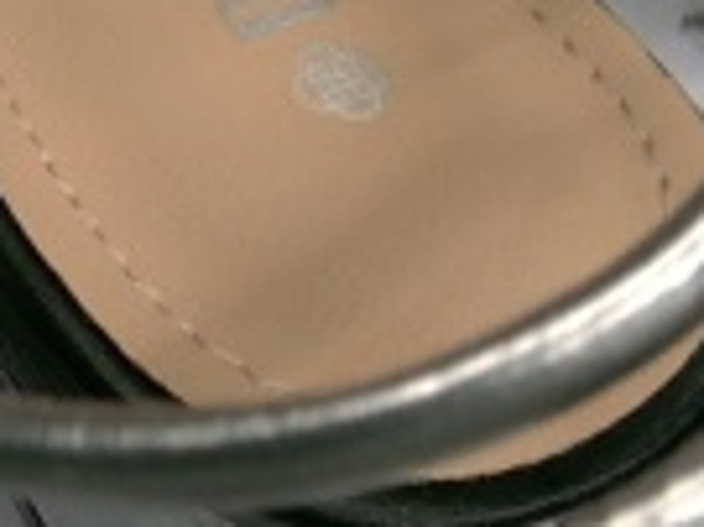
Operator: What's the depth of the point at (435, 169) in this frame, in centimetres? Tell me briefly.
Robot: Somewhere near 8.5 centimeters.
Operator: Quick one: the point at (70, 425) or the point at (471, 96), which is farther out from the camera? Tell me briefly.
Robot: I think the point at (471, 96).
Operator: What's the camera's distance to the point at (628, 461), in centimetres? Tell me briefly.
Robot: I'd say 7.5 centimeters.
